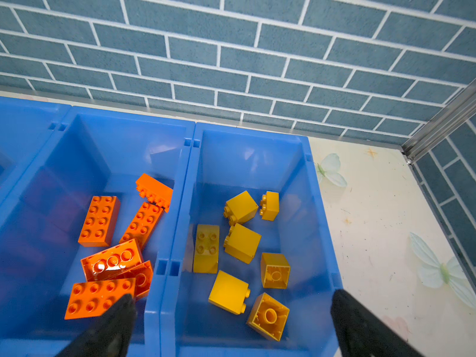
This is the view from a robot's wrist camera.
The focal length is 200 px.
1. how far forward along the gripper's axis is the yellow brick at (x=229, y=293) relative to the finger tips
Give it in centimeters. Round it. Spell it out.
ten centimetres
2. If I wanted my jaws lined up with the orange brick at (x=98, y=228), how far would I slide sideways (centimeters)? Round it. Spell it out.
left: seventeen centimetres
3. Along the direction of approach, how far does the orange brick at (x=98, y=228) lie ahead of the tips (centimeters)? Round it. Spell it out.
fifteen centimetres
